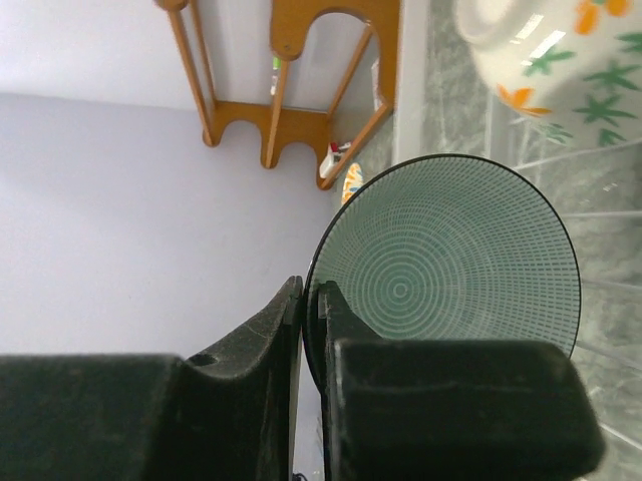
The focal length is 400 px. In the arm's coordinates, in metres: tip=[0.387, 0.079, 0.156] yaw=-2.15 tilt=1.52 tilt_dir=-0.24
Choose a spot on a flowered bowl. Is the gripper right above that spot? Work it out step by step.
Flowered bowl: at (560, 60)
Spot straight below the gripper: (492, 289)
Offset right in the picture ≈ 0.060 m
Offset up in the picture ≈ 0.061 m
Picture right, in the arm's axes = (cos(yaw), sin(yaw)) = (cos(-2.15), sin(-2.15)) = (-0.547, -0.837)
Picture up, in the arm's axes = (-sin(yaw), cos(yaw)) = (0.837, -0.547)
Move = offset right × picture right + offset up × picture up = 0.060 × (-0.547, -0.837) + 0.061 × (0.837, -0.547) = (0.018, -0.084) m
Goal = tip + move = (0.387, 0.079) + (0.018, -0.084) = (0.405, -0.005) m
Distance to move = √(0.018² + (-0.084)²) = 0.086 m
Lined up (within 0.02 m)? 0.086 ≥ 0.02, so no
